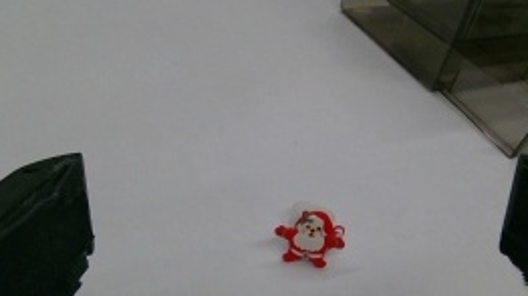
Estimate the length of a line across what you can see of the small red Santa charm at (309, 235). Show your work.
True span ≈ 2.9 cm
Edges: (285, 260), (332, 213)
Apparent span = √((332 - 285)² + (260 - 213)²) = 66 px
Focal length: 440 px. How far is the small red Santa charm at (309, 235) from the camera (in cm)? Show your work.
Depth = focal length × true span / apparent span = 440 × 2.9 / 66 = 19.3 cm
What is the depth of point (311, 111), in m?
0.271
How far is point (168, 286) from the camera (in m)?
0.172
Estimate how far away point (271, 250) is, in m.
0.191
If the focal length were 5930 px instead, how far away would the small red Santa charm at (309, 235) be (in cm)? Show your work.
Depth = focal length × true span / apparent span = 5930 × 2.9 / 66 = 260.6 cm
